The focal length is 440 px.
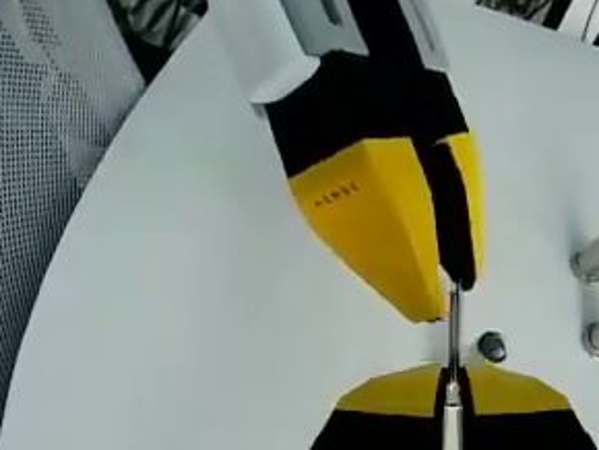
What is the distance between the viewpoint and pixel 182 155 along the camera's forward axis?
27.4cm

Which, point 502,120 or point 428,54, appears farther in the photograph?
point 502,120

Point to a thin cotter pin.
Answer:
(453, 333)

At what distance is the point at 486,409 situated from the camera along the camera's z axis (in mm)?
81

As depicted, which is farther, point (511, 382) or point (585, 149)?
point (585, 149)

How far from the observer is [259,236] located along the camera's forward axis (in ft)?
0.81

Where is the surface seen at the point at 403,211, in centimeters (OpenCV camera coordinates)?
(2.4, -0.3, 9.8)

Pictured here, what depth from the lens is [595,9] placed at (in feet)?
4.69

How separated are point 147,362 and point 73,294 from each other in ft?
0.19

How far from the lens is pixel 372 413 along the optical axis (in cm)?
8.5

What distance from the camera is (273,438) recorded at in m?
0.18

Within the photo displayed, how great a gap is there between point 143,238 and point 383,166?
0.18 metres

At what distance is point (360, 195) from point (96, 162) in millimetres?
246

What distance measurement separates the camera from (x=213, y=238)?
0.24 meters

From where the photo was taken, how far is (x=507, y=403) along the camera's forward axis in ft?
0.26

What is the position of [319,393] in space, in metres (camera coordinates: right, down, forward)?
(0.005, 0.080, 0.197)

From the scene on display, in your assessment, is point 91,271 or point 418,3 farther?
point 91,271

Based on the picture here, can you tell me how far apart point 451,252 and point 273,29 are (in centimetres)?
7.8
